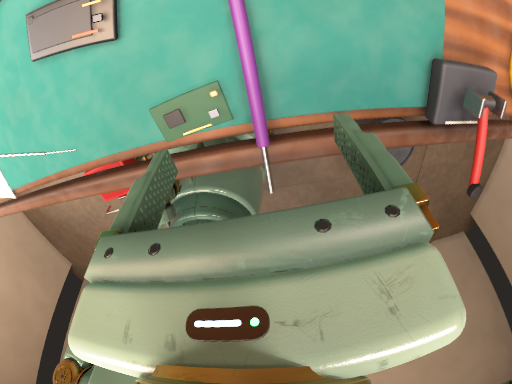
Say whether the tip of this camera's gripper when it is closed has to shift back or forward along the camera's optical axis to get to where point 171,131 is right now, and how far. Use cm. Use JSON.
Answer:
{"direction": "forward", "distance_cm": 12.6}

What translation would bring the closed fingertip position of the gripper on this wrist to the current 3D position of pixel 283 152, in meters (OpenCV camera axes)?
(0.038, -0.018, 0.140)

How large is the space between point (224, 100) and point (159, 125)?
89 mm

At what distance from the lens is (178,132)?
0.277 metres

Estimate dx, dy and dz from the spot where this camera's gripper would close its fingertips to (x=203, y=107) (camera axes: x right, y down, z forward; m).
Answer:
(-0.058, -0.067, 0.108)

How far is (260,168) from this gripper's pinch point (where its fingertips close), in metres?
0.723

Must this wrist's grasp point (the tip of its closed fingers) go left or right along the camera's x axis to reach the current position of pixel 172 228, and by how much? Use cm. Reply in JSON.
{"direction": "left", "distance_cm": 2.3}

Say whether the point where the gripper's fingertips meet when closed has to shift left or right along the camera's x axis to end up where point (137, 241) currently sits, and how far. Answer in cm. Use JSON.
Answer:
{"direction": "left", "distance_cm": 3.6}

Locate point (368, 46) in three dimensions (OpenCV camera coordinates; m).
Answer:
(0.128, -0.165, 0.209)

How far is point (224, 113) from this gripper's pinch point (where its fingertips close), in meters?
0.134

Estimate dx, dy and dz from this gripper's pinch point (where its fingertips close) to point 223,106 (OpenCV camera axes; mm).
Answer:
(-34, -67, 108)

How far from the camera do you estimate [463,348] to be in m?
1.050

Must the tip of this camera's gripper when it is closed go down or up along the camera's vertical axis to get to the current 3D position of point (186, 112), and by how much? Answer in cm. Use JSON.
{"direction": "up", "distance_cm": 6.3}

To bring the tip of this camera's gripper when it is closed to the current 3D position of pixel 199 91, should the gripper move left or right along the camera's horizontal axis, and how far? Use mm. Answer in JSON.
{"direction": "left", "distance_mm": 60}

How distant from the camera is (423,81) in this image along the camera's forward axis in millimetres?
229

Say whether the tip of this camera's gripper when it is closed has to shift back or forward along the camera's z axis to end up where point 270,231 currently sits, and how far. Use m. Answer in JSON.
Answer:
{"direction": "back", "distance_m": 0.087}

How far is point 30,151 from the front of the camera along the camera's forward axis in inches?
10.75

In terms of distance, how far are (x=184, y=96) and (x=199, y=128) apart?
0.146ft

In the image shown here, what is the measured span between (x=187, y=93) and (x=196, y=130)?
4.8cm

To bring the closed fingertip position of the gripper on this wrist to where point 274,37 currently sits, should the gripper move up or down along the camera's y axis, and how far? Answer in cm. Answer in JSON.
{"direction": "up", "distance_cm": 13.0}
